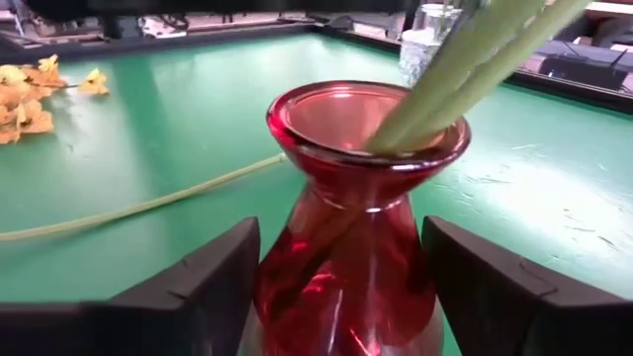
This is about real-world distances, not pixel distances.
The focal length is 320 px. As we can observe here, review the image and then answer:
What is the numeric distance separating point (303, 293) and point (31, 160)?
0.863 ft

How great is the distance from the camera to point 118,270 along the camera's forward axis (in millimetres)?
163

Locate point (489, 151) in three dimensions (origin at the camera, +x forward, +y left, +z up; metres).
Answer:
(0.285, -0.154, 0.024)

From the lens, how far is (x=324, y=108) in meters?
0.091

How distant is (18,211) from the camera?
19.6cm

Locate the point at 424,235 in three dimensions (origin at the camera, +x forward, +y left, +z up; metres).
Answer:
(0.107, -0.037, -0.019)

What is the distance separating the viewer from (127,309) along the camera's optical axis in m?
0.037

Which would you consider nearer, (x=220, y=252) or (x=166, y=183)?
(x=220, y=252)

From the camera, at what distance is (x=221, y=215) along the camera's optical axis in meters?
0.199

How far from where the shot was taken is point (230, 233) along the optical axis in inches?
3.35

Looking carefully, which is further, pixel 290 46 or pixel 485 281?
pixel 290 46

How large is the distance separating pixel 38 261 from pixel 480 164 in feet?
0.996

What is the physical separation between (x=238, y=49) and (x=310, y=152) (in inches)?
20.36

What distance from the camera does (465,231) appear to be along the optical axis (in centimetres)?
9.0

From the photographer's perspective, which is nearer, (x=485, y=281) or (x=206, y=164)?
(x=485, y=281)

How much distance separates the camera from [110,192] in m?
0.211

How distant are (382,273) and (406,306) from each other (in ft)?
0.044

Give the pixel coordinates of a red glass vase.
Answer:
(341, 267)
